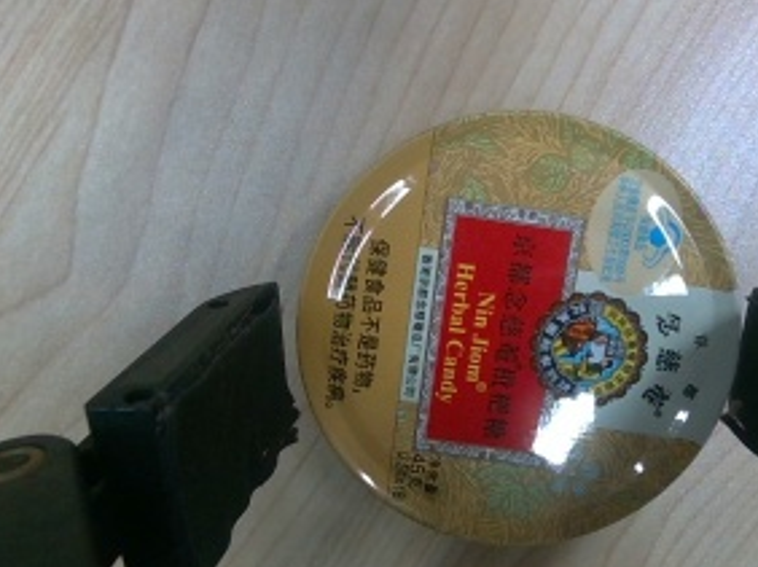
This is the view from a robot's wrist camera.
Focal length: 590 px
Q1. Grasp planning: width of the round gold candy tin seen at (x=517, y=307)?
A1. 6.5 cm

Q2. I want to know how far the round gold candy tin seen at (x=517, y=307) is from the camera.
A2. 9.2 cm

